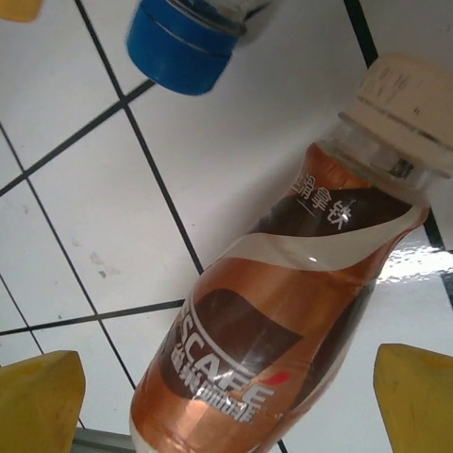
If the white cap near <421, 109> is going to bump into the bottle near <253, 348> by moving sideways, it has to move which way in the picture, right or left? Answer: Left
If a pointer landed on the white cap near <421, 109> when it was meant for the bottle near <253, 348>, which direction would correct it, left or right? Answer: Left
